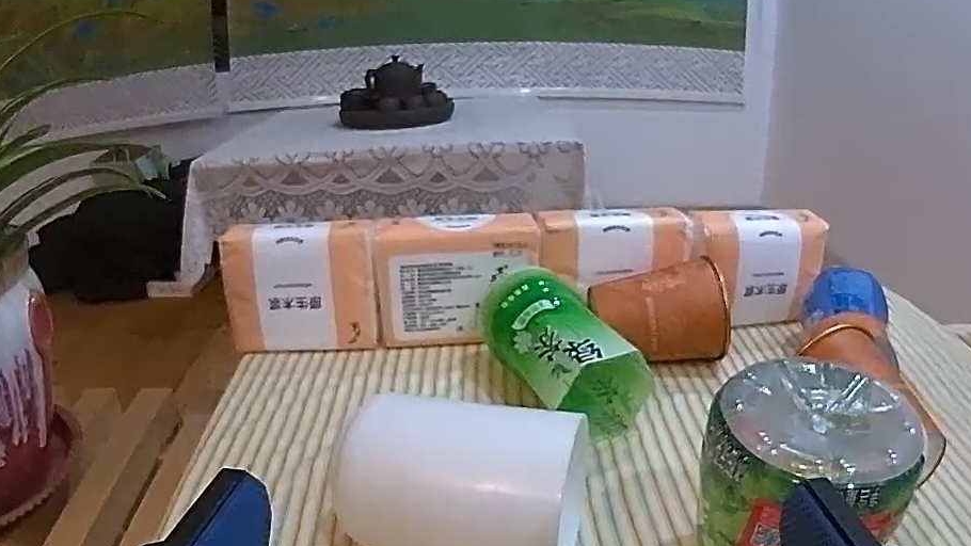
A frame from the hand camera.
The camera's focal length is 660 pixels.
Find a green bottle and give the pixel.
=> (567, 355)
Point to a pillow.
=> No pillow visible.
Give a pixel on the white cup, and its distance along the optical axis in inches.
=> (460, 488), 9.4 in
